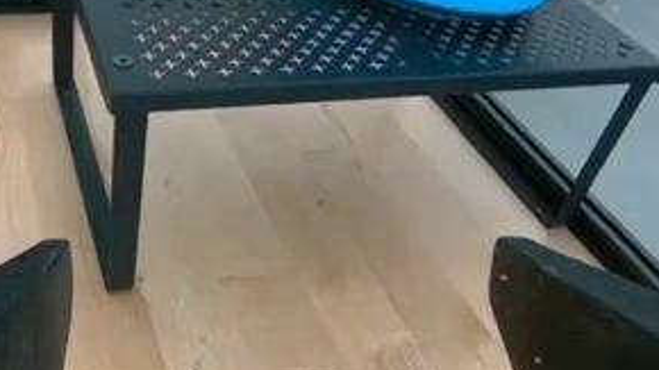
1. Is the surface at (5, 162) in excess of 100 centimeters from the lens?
Nope
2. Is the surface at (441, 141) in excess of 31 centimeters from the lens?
Yep
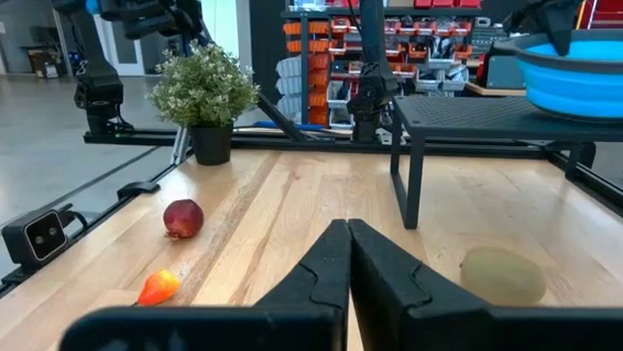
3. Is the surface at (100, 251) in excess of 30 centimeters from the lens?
Yep
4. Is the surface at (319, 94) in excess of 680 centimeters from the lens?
Nope
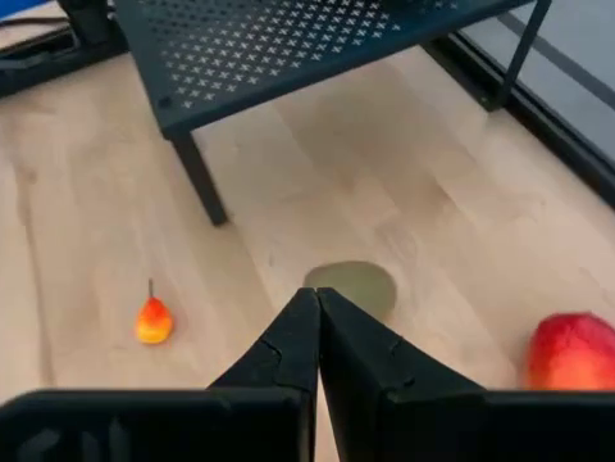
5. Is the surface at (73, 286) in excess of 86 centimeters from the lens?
Nope
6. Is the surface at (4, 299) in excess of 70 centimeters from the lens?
Nope
